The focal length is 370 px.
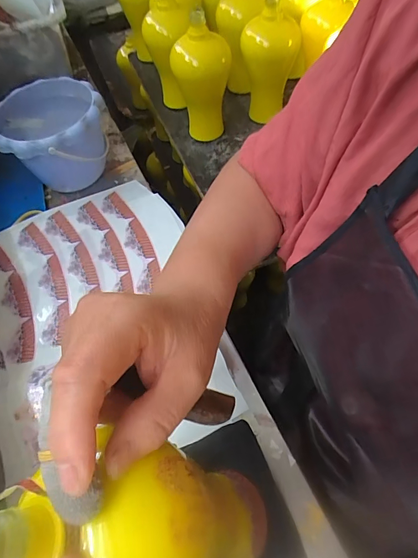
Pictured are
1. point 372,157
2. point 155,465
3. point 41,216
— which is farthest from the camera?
point 41,216

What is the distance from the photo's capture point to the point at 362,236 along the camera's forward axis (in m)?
0.238

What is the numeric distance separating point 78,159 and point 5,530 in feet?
1.566

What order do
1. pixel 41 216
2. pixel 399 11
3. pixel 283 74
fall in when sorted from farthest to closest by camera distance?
pixel 283 74, pixel 41 216, pixel 399 11

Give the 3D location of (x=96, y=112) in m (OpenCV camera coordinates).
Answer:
(-0.161, -0.237, 0.537)

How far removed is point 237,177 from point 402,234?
17.4cm

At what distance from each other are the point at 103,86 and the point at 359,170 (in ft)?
5.296

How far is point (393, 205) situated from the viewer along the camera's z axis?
217mm

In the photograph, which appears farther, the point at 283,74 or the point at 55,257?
the point at 283,74

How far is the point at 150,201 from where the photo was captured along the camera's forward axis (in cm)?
57.8

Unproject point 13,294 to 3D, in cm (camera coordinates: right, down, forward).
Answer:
(-26.6, 2.1, 50.4)

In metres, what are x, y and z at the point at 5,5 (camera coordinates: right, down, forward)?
(-0.368, -0.494, 0.683)

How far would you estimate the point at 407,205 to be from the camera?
21.6 cm

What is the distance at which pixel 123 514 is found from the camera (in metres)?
0.157

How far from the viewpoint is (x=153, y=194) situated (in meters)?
0.579

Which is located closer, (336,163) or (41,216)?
(336,163)

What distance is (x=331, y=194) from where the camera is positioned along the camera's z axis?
0.857 ft

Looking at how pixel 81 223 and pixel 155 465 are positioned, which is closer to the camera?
pixel 155 465

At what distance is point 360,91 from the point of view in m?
0.224

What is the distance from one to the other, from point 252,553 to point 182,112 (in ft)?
2.675

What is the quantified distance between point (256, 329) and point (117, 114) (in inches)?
47.08

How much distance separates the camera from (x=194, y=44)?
61.1 cm

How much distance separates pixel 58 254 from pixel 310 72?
0.406 metres
